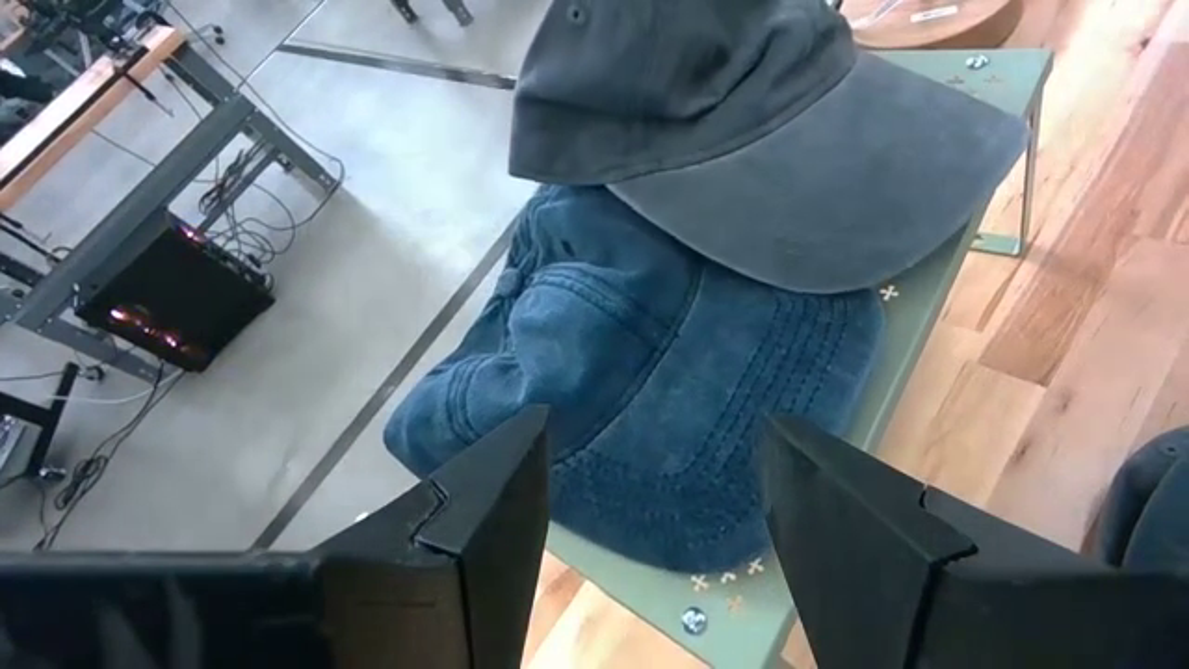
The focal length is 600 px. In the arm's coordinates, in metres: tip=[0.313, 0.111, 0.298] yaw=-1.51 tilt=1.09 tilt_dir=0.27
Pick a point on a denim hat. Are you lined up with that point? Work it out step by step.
Denim hat: at (688, 393)
Spot straight below the gripper: (783, 635)
Gap right in the picture ≈ -0.013 m
Gap up in the picture ≈ 0.076 m
Picture right, in the arm's axes = (cos(yaw), sin(yaw)) = (cos(-1.51), sin(-1.51)) = (0.061, -0.998)
Picture up, in the arm's axes = (-sin(yaw), cos(yaw)) = (0.998, 0.061)
Move = gap right * picture right + gap up * picture up = -0.013 * (0.061, -0.998) + 0.076 * (0.998, 0.061) = (0.075, 0.018) m
New position = tip + move = (0.313, 0.111) + (0.075, 0.018) = (0.388, 0.129) m
Length of the move = sqrt(0.075^2 + 0.018^2) = 0.077 m
Lined up (within 0.02 m)? 0.077 >= 0.02, so no
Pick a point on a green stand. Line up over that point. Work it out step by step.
Green stand: at (1007, 80)
Spot straight below the gripper: (783, 635)
Gap right in the picture ≈ 0.157 m
Gap up in the picture ≈ 0.225 m
Picture right, in the arm's axes = (cos(yaw), sin(yaw)) = (cos(-1.51), sin(-1.51)) = (0.061, -0.998)
Picture up, in the arm's axes = (-sin(yaw), cos(yaw)) = (0.998, 0.061)
Move = gap right * picture right + gap up * picture up = 0.157 * (0.061, -0.998) + 0.225 * (0.998, 0.061) = (0.234, -0.143) m
New position = tip + move = (0.313, 0.111) + (0.234, -0.143) = (0.547, -0.032) m
Length of the move = sqrt(0.234^2 + (-0.143)^2) = 0.274 m
Lined up before moving (within 0.02 m)? 0.274 >= 0.02, so no
